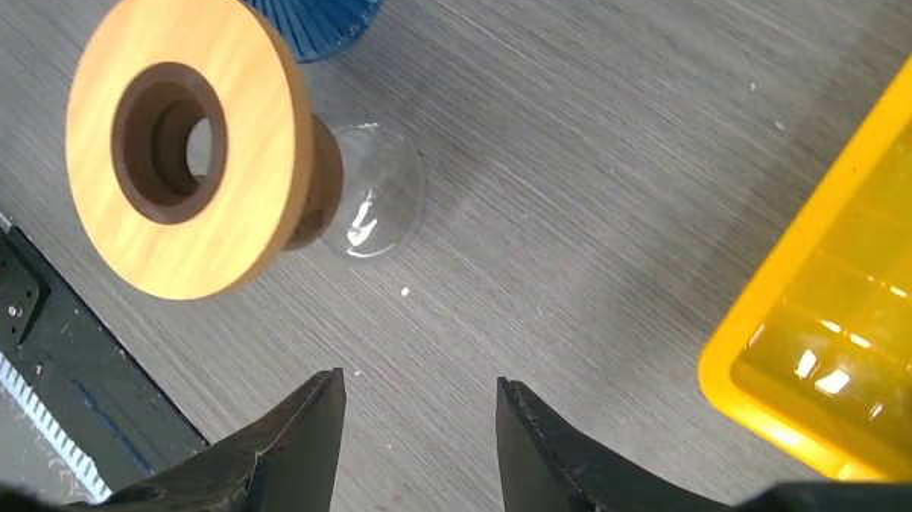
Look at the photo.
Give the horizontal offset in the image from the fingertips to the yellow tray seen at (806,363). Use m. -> 0.177 right
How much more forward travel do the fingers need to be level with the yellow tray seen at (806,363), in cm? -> 7.7
